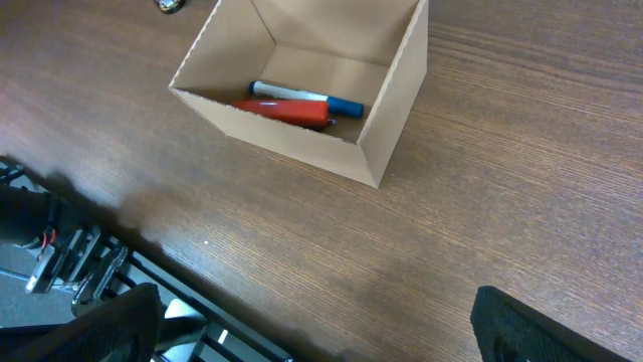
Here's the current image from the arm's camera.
The box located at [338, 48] - up or down from the gripper axis in the wrist image?
1) down
2) up
Answer: 2) up
How far do the fingertips need to slide left or right to match up with the blue pen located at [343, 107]?
1) left by 1 inch
2) right by 1 inch
Answer: 2) right by 1 inch
Which way is the box from the gripper, left or right?
1) right
2) left
Answer: 1) right
Give the distance from the end effector fingertips to the red marker.
1) 18 inches
2) 62 inches
3) 34 inches
4) 10 inches
Answer: 4) 10 inches
how far do the fingers have to go forward to get to the blue pen
1) 10 inches
2) 21 inches
Answer: 1) 10 inches
